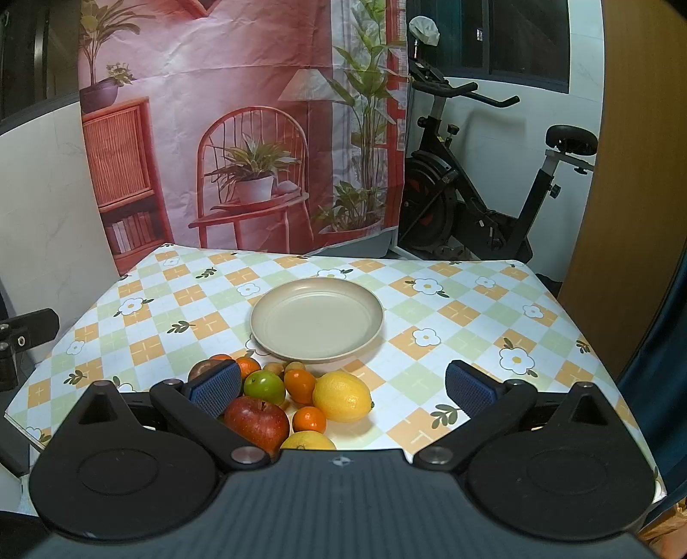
The spot at (402, 424): less than 6.2 in from camera? Reply YES or NO.
NO

How far are the spot at (258, 20) and the spot at (145, 182) from each other?
24.6 in

So is the spot at (145, 182) further from the camera than 20 in, would you say? Reply YES or NO.
YES

I need the depth offset of the spot at (258, 20) relative to the spot at (193, 391), please.
25.4 in

What's the depth to the spot at (456, 288)?
22.3 in

